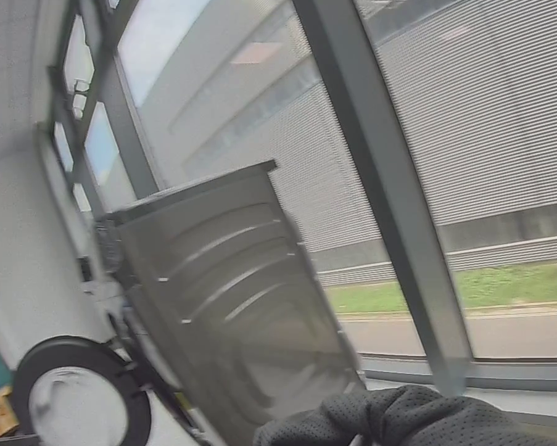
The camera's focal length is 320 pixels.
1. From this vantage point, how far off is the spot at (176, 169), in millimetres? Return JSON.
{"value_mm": 1763}
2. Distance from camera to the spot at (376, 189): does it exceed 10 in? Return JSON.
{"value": true}
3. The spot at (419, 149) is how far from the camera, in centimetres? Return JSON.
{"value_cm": 74.7}
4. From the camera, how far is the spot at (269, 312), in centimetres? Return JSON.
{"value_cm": 67.4}
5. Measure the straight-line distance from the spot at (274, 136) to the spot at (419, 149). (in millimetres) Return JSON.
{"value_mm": 525}
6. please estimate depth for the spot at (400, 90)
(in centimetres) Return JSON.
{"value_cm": 73.0}
